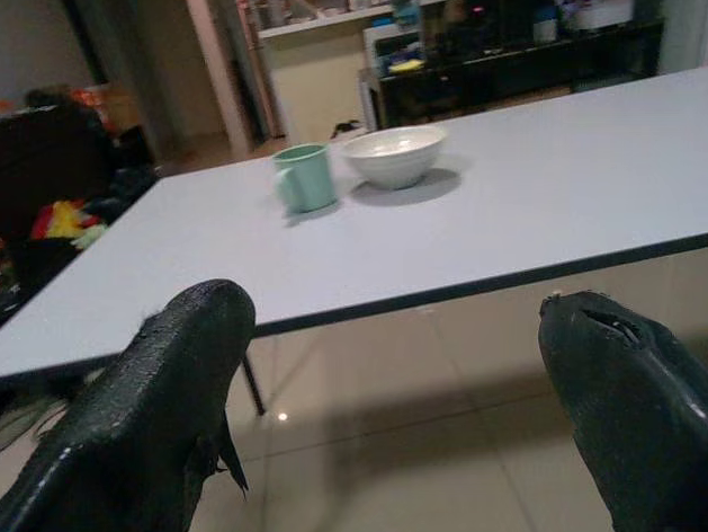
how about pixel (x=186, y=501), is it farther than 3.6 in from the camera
no
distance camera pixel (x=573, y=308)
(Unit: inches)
3.5 in
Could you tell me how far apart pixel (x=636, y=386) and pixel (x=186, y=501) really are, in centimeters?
7.0 cm
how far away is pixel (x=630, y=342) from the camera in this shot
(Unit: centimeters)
7.2 cm
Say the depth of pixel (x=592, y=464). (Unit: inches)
3.2 in
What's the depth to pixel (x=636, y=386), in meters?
0.068 m
